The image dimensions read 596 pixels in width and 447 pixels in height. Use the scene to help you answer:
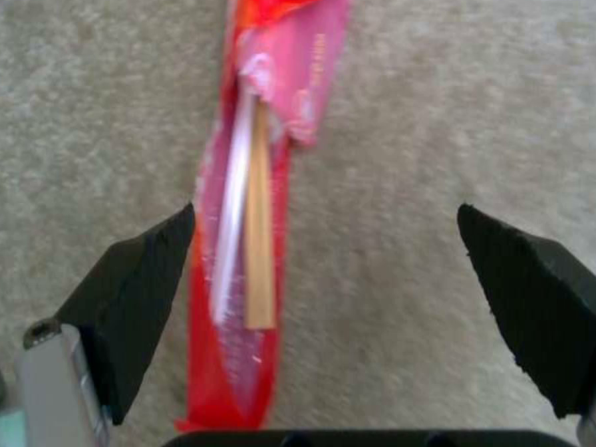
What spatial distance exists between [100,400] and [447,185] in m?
0.159

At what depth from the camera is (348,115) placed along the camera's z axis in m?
0.172

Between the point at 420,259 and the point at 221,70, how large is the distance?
12.9cm

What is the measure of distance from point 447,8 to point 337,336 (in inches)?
6.29

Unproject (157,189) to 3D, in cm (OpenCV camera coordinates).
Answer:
(-7.0, -1.3, 16.0)

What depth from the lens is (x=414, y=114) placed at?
0.174 m

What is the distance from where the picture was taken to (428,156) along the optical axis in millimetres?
168

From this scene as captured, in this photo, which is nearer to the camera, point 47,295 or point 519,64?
point 47,295

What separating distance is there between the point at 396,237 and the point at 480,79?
0.090 metres

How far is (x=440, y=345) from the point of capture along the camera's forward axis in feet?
0.484

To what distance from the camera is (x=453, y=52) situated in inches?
7.23

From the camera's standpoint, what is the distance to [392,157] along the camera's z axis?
0.550 feet

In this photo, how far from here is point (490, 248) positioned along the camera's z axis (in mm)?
103

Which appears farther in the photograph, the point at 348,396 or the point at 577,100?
the point at 577,100

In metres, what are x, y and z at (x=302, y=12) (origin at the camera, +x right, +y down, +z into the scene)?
(0.002, -0.080, 0.162)

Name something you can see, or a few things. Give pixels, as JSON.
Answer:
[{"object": "wrapper", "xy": [231, 352]}, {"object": "wooden stick", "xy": [259, 245]}]

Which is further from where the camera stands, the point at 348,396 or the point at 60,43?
the point at 60,43

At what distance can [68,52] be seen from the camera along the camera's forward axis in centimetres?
17.6
